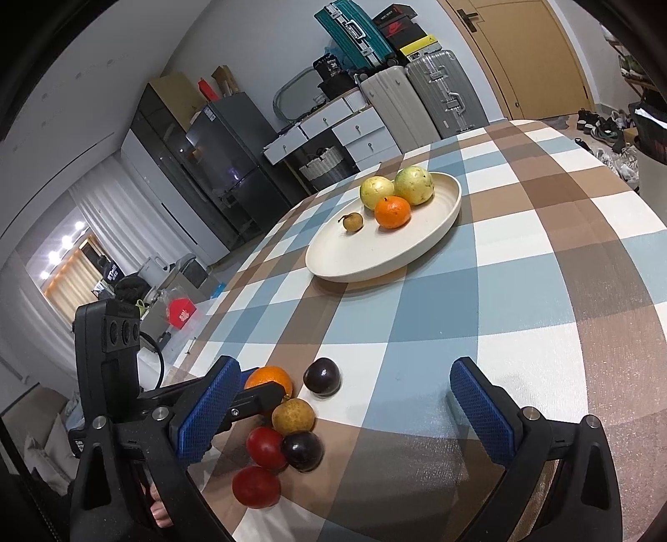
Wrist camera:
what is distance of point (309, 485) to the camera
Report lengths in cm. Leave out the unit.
12.5
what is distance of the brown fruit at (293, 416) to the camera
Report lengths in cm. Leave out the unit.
14.7
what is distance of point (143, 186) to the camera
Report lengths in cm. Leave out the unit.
260.9
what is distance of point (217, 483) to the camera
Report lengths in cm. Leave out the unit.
15.5
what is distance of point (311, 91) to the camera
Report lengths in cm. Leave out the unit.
174.9
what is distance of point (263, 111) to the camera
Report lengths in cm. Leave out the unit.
201.8
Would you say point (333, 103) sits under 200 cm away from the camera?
yes
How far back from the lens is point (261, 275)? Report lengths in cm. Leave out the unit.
44.6
